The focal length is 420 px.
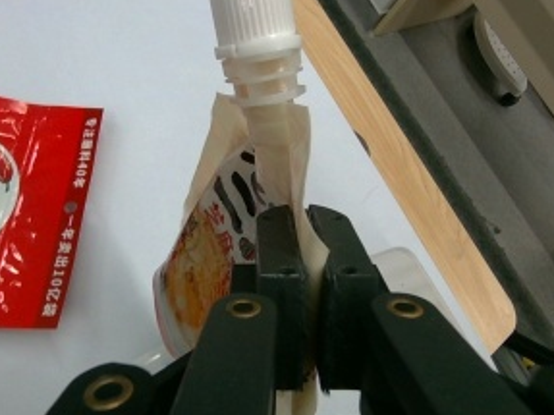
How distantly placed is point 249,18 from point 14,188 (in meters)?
0.244

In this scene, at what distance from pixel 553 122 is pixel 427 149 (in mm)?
796

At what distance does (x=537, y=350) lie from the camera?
3.771ft

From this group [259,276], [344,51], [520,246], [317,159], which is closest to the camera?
[259,276]

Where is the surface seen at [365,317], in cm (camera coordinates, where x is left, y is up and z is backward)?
(-1.5, -1.9, -7.3)

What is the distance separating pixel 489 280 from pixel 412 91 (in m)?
1.186

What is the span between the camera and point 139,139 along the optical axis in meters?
0.321

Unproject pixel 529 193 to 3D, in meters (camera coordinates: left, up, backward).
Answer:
(-0.923, 0.049, -1.559)

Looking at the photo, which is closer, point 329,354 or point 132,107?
point 329,354

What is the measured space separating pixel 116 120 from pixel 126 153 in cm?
2.9

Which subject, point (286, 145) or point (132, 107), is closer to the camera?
point (286, 145)

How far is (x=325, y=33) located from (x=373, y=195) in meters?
0.214

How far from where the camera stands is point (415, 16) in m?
1.576

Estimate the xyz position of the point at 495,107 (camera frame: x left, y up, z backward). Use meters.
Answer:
(-0.858, 0.395, -1.682)

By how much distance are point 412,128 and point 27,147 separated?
133.2 cm

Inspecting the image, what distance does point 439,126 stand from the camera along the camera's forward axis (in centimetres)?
149.3

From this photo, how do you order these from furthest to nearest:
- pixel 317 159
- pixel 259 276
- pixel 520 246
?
pixel 520 246 > pixel 317 159 > pixel 259 276

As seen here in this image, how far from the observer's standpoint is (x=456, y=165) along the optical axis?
1.455 m

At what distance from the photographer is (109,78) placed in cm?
32.9

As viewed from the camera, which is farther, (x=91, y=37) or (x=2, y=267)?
(x=91, y=37)

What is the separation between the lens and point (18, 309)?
0.755 ft

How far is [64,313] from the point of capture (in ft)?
0.832

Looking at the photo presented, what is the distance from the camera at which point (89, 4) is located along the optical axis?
34.9cm
